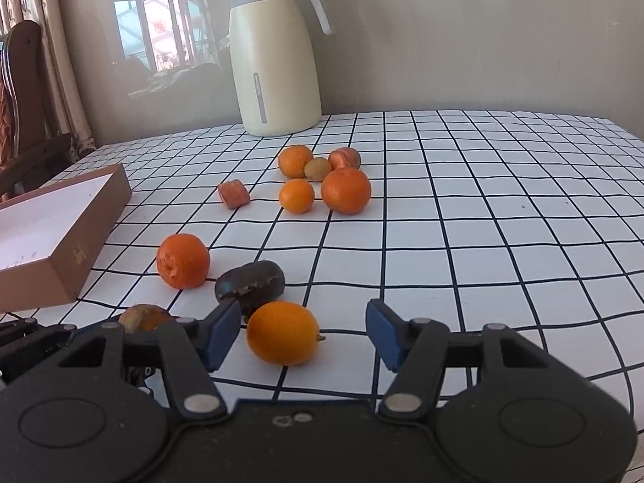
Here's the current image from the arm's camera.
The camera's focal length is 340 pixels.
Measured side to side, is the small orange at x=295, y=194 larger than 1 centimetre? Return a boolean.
true
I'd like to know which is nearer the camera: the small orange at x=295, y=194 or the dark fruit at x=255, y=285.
the dark fruit
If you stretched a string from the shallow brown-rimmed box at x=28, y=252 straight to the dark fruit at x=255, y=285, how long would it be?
33.0 centimetres
